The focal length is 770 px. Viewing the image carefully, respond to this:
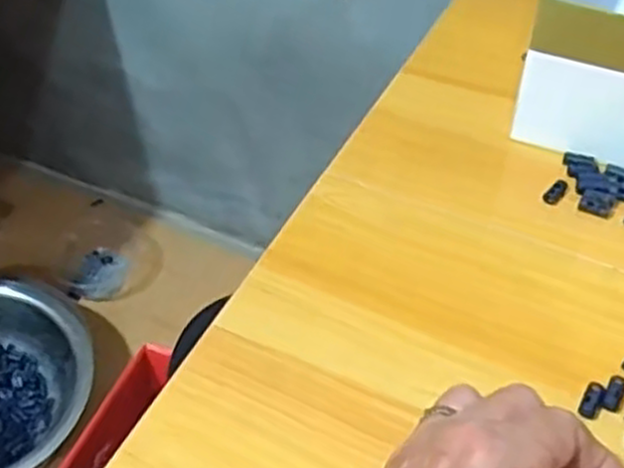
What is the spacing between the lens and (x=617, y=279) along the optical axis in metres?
0.47

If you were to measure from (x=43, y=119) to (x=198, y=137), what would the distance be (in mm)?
282

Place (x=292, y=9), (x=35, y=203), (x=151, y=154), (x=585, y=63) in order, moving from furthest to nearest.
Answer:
(x=35, y=203), (x=151, y=154), (x=292, y=9), (x=585, y=63)

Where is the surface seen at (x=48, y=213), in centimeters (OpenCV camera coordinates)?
(-44.7, -3.5, 127.1)

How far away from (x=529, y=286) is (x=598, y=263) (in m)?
0.04

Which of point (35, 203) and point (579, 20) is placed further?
point (35, 203)

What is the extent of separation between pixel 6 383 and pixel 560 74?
0.77 metres

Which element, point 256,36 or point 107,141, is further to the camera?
point 107,141

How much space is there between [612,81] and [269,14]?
44.3 centimetres

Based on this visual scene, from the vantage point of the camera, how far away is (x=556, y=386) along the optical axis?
414 millimetres

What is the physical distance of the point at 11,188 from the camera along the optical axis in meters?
1.27

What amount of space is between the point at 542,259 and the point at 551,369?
81mm

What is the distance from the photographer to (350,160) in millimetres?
540

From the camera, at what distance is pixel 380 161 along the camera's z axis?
1.774ft

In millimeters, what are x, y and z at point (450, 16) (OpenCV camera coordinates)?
(117, -187, 677)

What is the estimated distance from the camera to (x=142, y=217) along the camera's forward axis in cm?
128.1

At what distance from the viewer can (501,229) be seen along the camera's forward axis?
0.50m

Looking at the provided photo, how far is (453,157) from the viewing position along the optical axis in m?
0.55

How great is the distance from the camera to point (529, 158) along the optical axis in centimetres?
53.7

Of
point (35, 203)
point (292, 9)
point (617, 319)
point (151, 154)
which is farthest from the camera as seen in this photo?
point (35, 203)

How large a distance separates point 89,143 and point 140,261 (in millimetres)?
229

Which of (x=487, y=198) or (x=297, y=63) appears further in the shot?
(x=297, y=63)

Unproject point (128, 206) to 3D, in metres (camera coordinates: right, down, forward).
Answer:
(-0.309, -0.047, 1.277)
